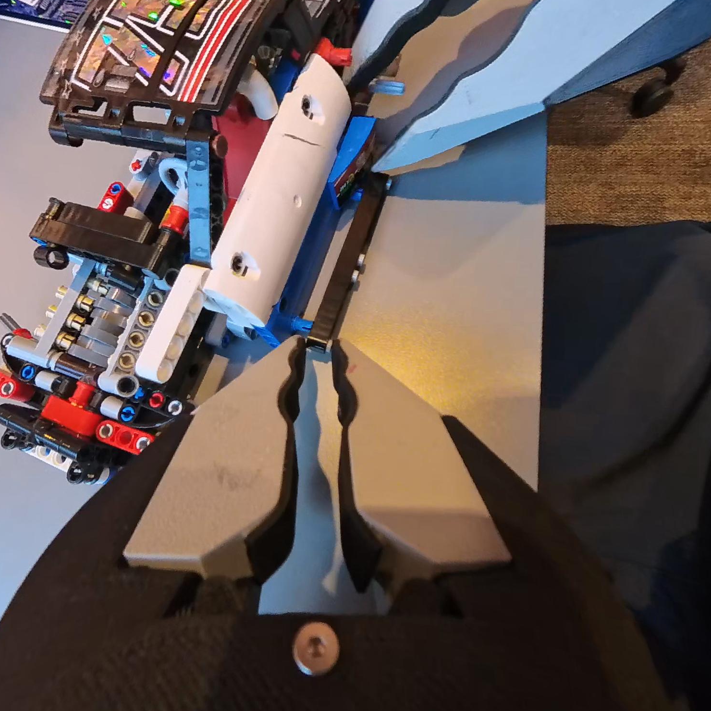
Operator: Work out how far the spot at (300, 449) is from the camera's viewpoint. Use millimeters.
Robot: 147 millimeters
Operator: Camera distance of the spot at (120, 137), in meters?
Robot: 0.12 meters
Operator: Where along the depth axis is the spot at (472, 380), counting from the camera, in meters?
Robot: 0.15 meters
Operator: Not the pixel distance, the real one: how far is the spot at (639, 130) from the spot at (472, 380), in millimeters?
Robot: 1138 millimeters
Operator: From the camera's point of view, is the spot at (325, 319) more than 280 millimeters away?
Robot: no
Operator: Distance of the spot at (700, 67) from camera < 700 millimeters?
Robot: no
